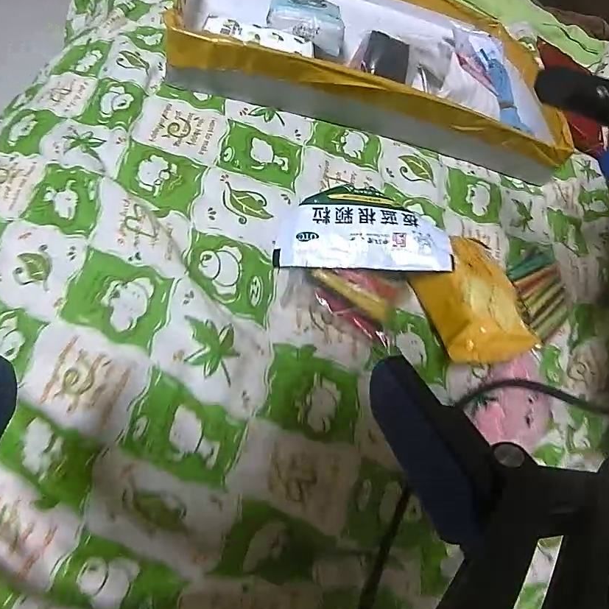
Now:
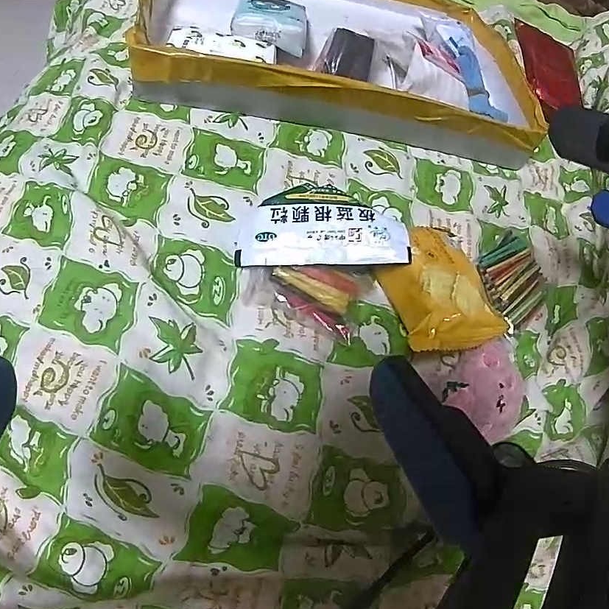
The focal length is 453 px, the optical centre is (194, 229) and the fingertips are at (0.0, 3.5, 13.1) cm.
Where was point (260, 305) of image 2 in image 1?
[298, 308]
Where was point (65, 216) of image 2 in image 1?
[91, 202]
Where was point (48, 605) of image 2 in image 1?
out of view
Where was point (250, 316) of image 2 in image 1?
[288, 319]
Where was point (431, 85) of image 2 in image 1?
[468, 94]
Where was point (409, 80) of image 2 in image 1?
[447, 88]
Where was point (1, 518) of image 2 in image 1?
[12, 530]
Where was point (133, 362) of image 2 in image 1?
[166, 365]
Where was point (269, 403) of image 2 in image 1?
[306, 411]
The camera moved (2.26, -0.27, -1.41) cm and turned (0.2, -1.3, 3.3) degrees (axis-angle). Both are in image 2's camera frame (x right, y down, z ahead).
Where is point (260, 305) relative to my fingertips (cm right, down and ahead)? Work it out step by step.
In image 1: (298, 308)
Lens distortion: small
With the camera's turn undone = (298, 308) rotated by (-0.2, 1.3, -3.3) degrees = (313, 304)
Disparity in x = 313 - 260 = 53 px
Pixels from centre = 313 - 194 = 119 px
Depth = (focal length * move right - pixels from centre * move ahead) / disparity = (453 * 2.26 - 119 * (-1.41)) / 53 = (1023.78 - (-167.79)) / 53 = 1191.57 / 53 = 22.5 cm
Right of the camera = (x - centre x) * depth / focal length = (260 - 194) * 22.5 / 453 = 3.3 cm
Down from the camera = (y - centre y) * depth / focal length = (305 - 229) * 22.5 / 453 = 3.8 cm
Offset = (right, down, depth) - fingertips = (3.3, 3.8, 22.5) - (0.0, 3.5, 13.1) = (3.3, 0.3, 9.4) cm
Between the fingers? no
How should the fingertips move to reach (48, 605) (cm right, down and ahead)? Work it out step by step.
In image 1: out of view, so can't triangulate
Depth ~ 12.2 cm
Right of the camera ~ -5.6 cm
Down from the camera ~ 14.5 cm
Offset = (right, down, depth) - fingertips = (-5.6, 14.5, 12.2) - (0.0, 3.5, 13.1) = (-5.6, 11.0, -0.9) cm
Between the fingers? no
